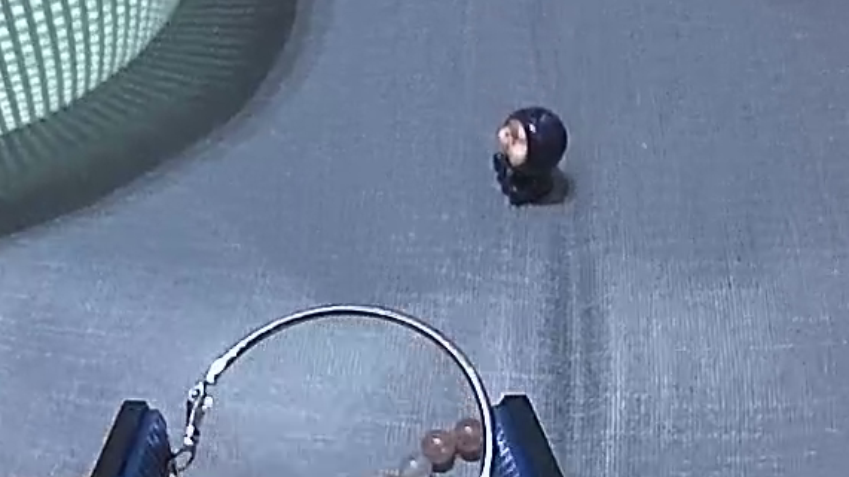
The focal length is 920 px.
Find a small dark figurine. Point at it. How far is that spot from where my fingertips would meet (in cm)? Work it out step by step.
Where the fingertips would meet: pixel (318, 451), depth: about 12.9 cm
Small dark figurine: pixel (533, 138), depth: about 19.2 cm
Forward = object depth - fingertip depth = 19.2 - 12.9 = 6.3 cm
Right of the fingertips: about 4.7 cm
Down from the fingertips: about -4.9 cm
Total distance = sqrt(forward^2 + right^2 + down^2) = sqrt(6.3^2 + 4.7^2 + (-4.9)^2) = 9.3 cm
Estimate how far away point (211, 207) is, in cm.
21.2
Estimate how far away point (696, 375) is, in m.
0.163
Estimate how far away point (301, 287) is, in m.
0.192
